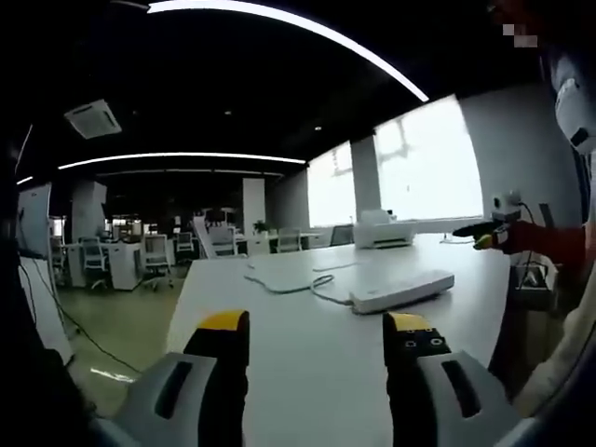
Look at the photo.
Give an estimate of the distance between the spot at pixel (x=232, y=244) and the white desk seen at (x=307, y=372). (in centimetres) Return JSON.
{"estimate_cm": 305.3}
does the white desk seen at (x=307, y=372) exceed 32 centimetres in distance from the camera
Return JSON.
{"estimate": false}
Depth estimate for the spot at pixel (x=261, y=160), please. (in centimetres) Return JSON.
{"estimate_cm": 514.5}
